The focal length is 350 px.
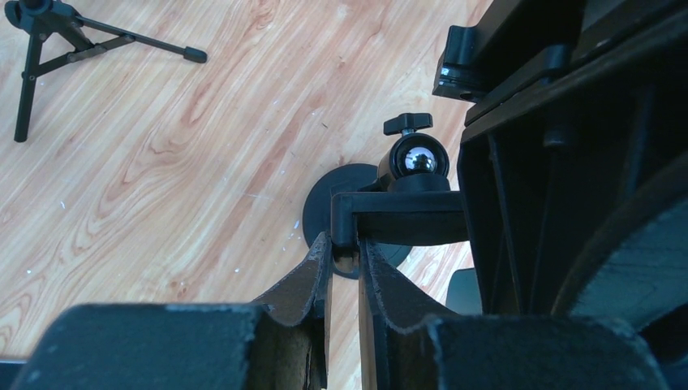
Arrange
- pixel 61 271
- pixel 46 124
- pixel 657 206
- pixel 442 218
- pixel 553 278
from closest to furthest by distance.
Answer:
pixel 657 206, pixel 553 278, pixel 442 218, pixel 61 271, pixel 46 124

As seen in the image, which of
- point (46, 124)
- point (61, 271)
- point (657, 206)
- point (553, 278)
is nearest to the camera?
point (657, 206)

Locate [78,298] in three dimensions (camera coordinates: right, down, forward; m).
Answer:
(-0.246, 0.090, 0.313)

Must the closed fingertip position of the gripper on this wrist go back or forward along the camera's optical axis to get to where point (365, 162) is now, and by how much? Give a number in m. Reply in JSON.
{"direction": "forward", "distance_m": 0.211}

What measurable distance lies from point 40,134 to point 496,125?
1.387 feet

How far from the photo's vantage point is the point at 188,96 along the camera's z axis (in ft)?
1.168

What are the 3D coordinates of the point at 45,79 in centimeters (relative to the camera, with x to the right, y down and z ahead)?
(-30.4, -11.8, 34.5)

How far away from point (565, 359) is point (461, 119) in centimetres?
37.5

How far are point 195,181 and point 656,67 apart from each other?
0.354 meters

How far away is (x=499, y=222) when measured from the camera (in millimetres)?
101

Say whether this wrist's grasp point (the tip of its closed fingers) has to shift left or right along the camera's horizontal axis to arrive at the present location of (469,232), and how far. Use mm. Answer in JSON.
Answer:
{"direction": "right", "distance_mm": 37}

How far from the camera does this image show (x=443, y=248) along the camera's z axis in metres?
0.353

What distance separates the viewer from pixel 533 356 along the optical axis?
32mm

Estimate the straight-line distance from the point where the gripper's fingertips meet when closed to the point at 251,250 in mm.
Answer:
210

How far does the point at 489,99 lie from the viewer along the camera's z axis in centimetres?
8.7

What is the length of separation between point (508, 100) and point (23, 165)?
0.427 meters

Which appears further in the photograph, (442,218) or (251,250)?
(251,250)

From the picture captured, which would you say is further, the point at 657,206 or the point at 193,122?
the point at 193,122

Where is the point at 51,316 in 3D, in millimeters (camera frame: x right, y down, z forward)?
(-266, 105, 309)

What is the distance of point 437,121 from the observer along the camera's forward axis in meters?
0.377

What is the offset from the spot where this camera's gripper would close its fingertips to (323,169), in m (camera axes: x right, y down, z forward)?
(-0.026, -0.047, 0.206)

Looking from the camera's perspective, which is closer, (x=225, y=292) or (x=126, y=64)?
(x=225, y=292)

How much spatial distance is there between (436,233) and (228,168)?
0.868ft

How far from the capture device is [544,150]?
0.259 ft

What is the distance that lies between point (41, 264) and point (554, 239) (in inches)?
16.05

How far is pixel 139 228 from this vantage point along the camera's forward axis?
1.079 ft

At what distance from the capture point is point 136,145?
342 millimetres
